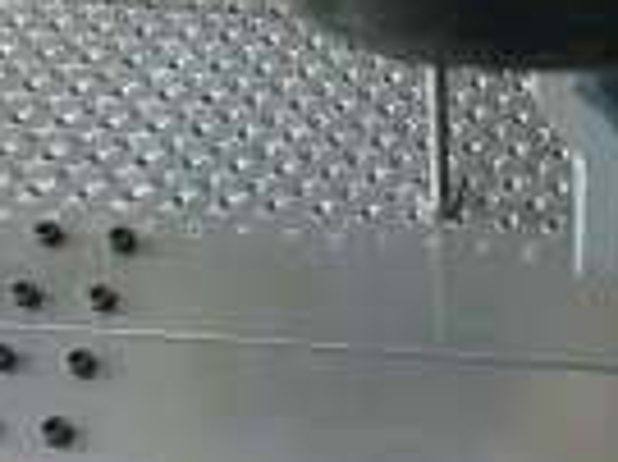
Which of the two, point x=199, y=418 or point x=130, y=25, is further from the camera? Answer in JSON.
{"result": "point x=130, y=25"}
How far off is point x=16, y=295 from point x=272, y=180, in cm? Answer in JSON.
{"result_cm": 11.3}
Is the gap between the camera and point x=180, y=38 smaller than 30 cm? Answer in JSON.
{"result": false}
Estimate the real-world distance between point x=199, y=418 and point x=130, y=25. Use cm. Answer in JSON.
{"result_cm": 21.9}
